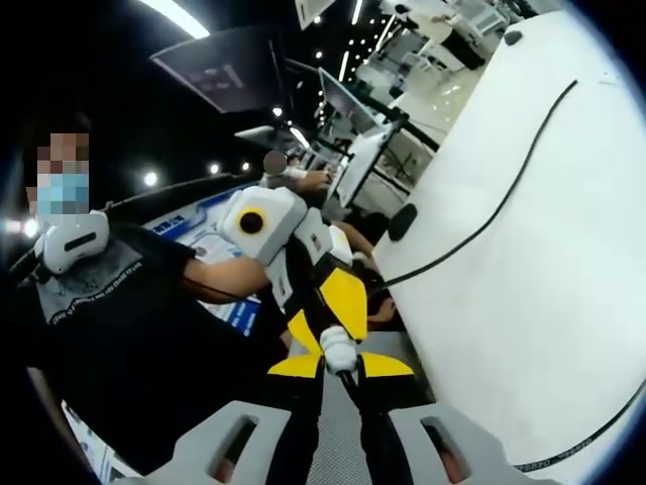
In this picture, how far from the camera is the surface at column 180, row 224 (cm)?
186.1

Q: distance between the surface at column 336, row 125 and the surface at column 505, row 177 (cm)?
548.0

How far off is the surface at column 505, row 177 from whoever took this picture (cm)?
23.8

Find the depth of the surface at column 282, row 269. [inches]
7.6

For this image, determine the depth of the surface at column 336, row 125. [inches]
188.3

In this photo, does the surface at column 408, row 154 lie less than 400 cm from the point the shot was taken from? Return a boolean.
True

